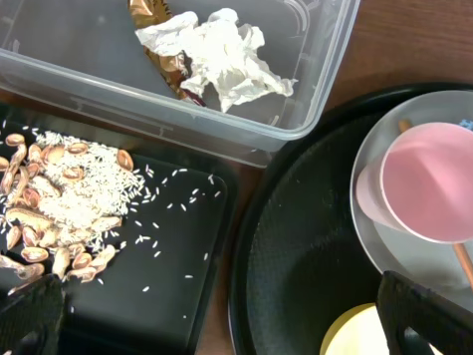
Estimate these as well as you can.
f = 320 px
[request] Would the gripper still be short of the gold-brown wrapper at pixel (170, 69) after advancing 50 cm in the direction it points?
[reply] no
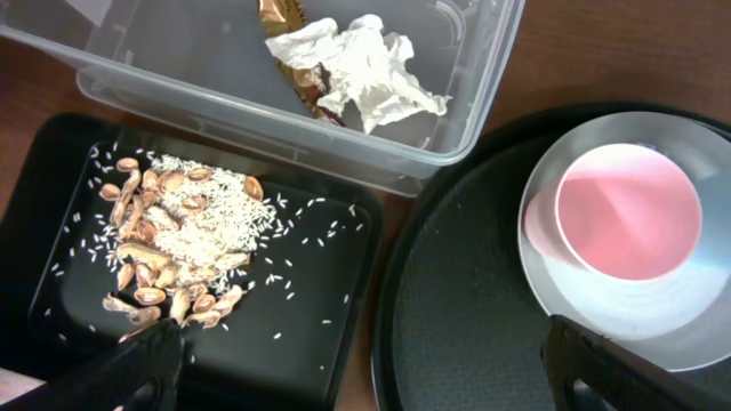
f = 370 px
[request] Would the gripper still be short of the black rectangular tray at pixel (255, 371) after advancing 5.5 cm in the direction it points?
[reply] yes
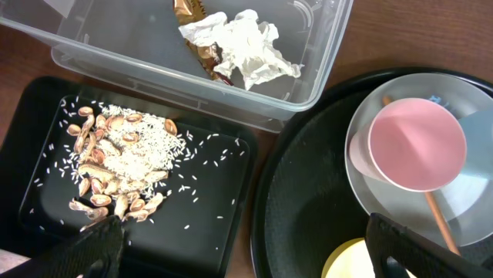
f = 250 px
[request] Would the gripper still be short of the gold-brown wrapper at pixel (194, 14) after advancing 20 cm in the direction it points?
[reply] yes
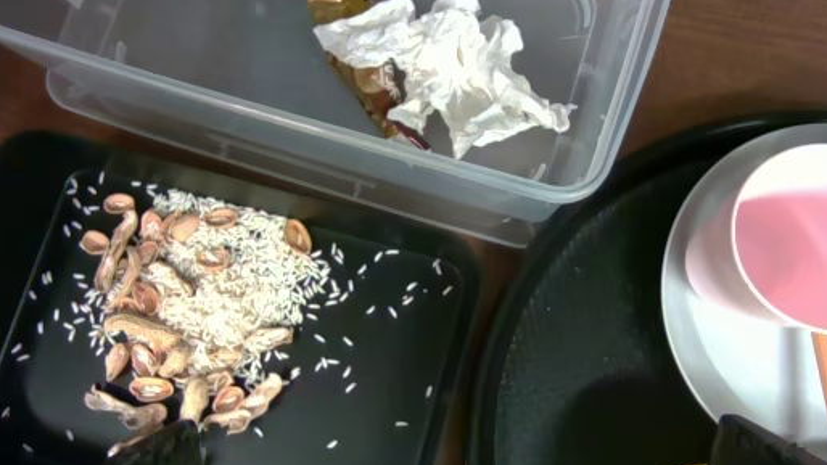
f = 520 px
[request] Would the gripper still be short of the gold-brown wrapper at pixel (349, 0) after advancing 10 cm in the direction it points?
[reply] yes
